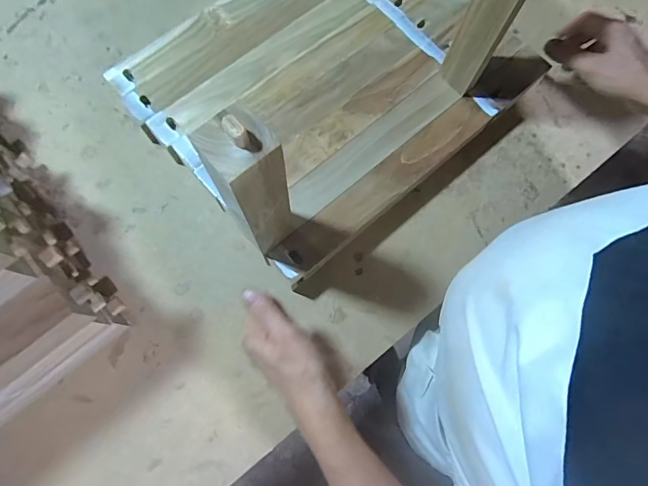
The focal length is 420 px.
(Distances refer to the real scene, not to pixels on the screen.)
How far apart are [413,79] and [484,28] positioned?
0.118m

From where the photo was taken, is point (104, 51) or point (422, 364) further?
point (104, 51)

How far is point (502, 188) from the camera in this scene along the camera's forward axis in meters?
0.562

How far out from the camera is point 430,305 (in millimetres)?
517

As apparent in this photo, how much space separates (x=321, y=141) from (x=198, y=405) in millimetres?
343

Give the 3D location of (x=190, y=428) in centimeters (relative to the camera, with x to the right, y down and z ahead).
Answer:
(-15.0, 20.8, 47.0)

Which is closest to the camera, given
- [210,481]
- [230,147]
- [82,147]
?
[230,147]

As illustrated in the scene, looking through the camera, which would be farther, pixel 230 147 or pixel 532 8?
pixel 532 8

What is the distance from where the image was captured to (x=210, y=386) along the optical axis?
1.576ft

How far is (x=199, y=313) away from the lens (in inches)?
19.67

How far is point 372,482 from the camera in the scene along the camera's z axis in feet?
1.152

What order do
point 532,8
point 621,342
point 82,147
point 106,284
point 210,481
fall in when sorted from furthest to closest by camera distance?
point 532,8 → point 82,147 → point 106,284 → point 210,481 → point 621,342

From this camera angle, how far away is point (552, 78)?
59.6 cm

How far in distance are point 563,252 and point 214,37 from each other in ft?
1.610

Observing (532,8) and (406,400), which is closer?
(406,400)

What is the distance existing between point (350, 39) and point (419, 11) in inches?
4.12

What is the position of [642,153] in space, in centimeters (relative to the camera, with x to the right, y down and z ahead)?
(77.6, -21.8, 102.1)

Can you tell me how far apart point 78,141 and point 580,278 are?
58.8cm

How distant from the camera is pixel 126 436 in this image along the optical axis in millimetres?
467

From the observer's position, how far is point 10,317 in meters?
0.366

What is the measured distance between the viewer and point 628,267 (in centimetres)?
24.5

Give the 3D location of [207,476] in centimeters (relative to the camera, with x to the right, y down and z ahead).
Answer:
(-12.6, 25.2, 45.3)

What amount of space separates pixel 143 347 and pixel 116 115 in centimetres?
31.3
